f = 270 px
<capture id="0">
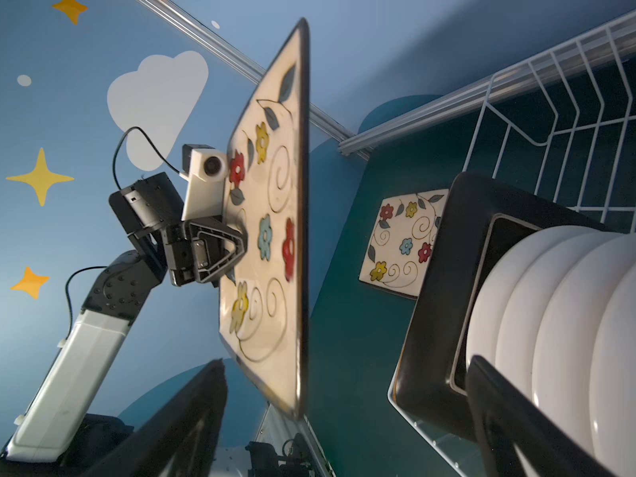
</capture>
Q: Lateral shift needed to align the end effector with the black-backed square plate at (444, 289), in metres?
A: Best guess: 0.088 meters right.
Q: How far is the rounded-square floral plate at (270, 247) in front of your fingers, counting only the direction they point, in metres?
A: 0.106 meters along the approach axis.
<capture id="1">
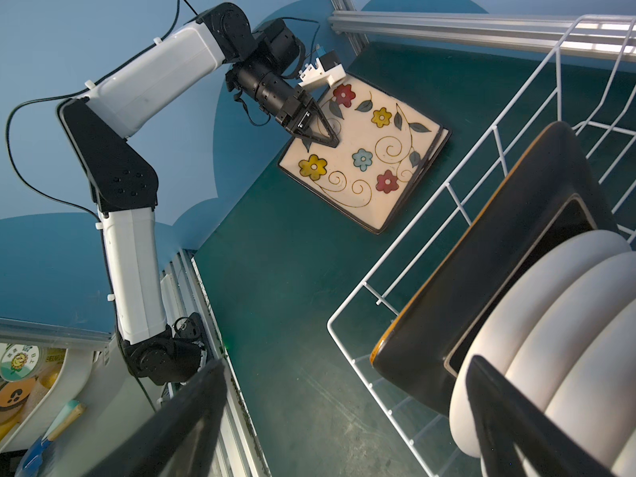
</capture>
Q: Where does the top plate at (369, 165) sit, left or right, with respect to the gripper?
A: The answer is right.
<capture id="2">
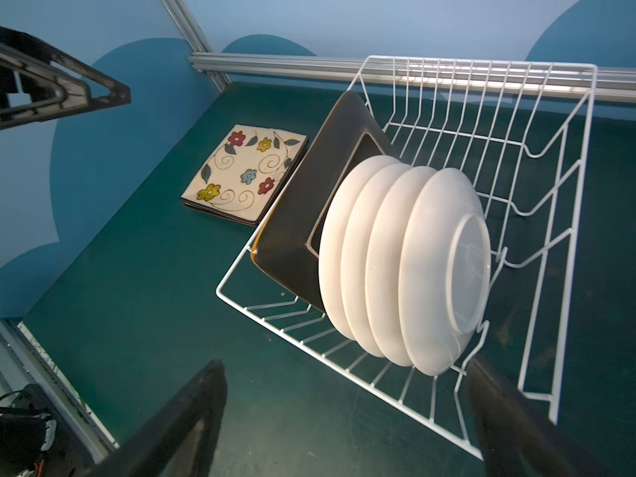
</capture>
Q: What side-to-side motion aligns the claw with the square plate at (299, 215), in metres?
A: Should be 0.033 meters left.
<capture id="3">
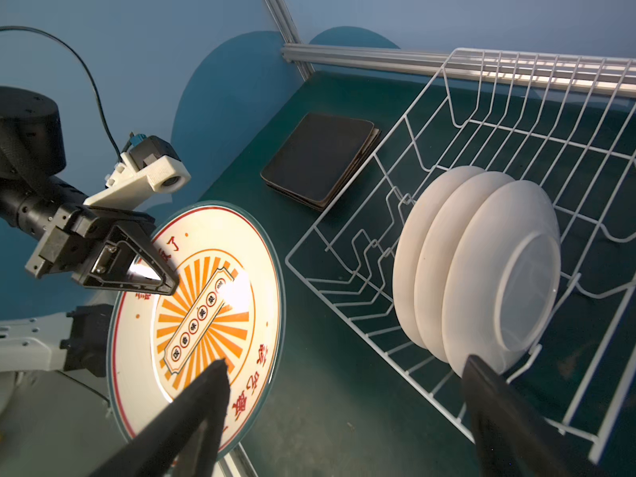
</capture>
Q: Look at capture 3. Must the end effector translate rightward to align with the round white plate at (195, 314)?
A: no
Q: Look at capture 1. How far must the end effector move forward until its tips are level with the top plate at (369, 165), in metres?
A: Looks like 0.390 meters.
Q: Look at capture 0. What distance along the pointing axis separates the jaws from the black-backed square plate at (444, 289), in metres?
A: Approximately 0.109 meters.
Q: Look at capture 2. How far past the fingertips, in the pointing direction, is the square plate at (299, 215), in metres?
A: About 0.150 meters, forward only.
